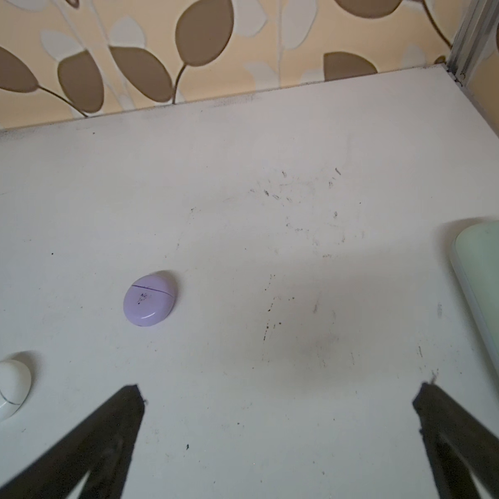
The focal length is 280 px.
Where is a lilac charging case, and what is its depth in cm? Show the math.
Pixel: (148, 304)
Opposite edges: (126, 292), (172, 308)
Apparent size = √((172 − 126)² + (308 − 292)²) = 49 px
True size ≈ 4.9 cm
Distance from the camera = focal length × true size / apparent size = 280 × 4.9 / 49 = 28.0 cm
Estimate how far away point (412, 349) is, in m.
0.253
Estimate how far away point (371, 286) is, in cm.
28.6
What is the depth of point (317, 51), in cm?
47.0
